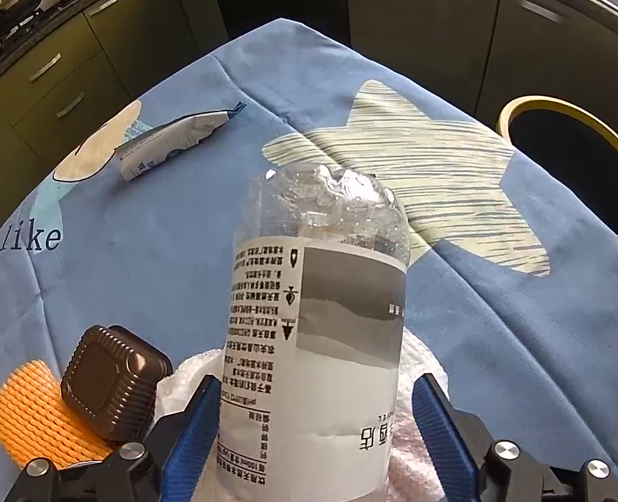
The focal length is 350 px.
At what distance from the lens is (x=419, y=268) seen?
203 mm

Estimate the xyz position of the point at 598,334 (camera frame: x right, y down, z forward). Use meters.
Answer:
(0.192, 0.047, 0.163)

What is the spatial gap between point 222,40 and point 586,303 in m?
1.514

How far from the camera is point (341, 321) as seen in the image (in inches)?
3.11

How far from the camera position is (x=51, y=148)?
1.079 metres

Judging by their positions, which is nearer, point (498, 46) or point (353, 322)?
point (353, 322)

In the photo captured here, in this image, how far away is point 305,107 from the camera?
0.294 meters

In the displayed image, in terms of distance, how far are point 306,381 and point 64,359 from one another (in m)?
0.229

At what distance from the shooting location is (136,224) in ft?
0.830

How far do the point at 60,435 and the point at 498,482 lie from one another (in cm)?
22.7

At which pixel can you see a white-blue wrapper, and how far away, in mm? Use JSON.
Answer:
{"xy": [173, 144], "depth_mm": 277}

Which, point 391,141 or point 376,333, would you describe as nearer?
point 376,333

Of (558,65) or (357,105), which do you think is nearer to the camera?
(357,105)

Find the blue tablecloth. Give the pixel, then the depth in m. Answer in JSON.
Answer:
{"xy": [182, 253], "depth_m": 0.233}

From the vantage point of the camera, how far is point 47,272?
0.804 feet

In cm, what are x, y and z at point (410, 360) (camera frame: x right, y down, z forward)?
(4.5, 4.8, 14.2)

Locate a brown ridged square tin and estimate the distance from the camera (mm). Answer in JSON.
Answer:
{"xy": [112, 387], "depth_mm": 162}

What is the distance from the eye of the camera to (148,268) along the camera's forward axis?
0.231m

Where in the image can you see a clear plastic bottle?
[316, 354]

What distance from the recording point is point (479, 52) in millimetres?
631

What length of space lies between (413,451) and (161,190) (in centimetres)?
25.9
